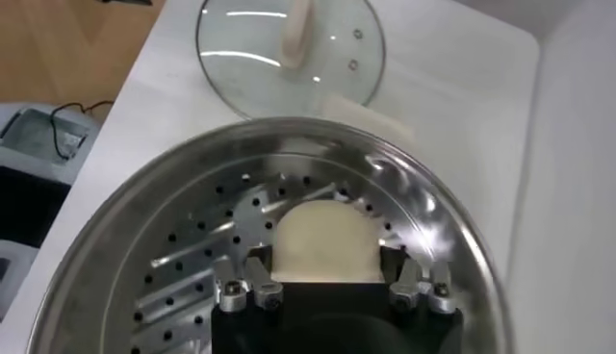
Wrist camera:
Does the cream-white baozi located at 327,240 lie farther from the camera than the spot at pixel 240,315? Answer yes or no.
Yes.
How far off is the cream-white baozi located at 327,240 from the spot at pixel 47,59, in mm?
About 1377 mm.
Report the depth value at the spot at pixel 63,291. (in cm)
Roughly 18.3 cm from the viewpoint.
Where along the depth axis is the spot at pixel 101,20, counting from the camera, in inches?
It's 45.7 in away.
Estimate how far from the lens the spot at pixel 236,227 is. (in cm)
27.6 cm, roughly.
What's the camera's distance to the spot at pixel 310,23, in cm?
42.7 cm.
